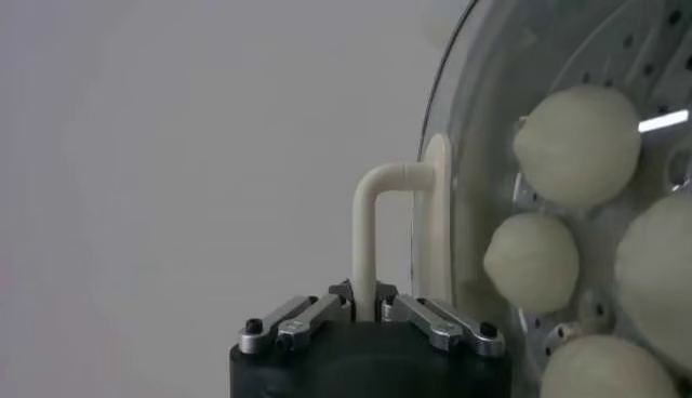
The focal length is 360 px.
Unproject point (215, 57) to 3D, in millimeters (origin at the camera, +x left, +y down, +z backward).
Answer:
(205, -221, -550)

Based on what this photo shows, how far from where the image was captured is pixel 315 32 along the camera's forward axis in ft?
1.801

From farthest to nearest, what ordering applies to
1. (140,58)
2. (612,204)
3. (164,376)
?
(140,58) > (164,376) > (612,204)

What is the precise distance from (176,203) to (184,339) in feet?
0.640

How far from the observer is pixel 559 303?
0.232 meters

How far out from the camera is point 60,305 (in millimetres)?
500

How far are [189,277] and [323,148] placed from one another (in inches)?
10.78

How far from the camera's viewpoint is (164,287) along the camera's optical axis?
512 millimetres

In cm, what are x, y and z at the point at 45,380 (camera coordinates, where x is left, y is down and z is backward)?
(41.6, 24.7, -48.6)

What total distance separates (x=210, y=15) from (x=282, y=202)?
0.318 meters

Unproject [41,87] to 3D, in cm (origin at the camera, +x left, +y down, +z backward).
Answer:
(46.2, -17.1, -53.1)

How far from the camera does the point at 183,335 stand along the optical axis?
504 millimetres

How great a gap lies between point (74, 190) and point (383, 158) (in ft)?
1.520

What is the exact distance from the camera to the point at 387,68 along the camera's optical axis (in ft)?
1.809

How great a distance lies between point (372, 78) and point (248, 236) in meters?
0.306

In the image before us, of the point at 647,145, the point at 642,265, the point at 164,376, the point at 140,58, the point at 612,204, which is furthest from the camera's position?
the point at 140,58

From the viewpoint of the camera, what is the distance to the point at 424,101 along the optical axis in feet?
1.811

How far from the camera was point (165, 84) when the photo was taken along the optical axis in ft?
1.780

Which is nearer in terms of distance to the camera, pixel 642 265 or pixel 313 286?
pixel 642 265

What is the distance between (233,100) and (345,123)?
0.177 metres

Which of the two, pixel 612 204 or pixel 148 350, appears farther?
pixel 148 350

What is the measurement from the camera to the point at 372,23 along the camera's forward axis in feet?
1.822

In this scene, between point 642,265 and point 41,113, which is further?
point 41,113
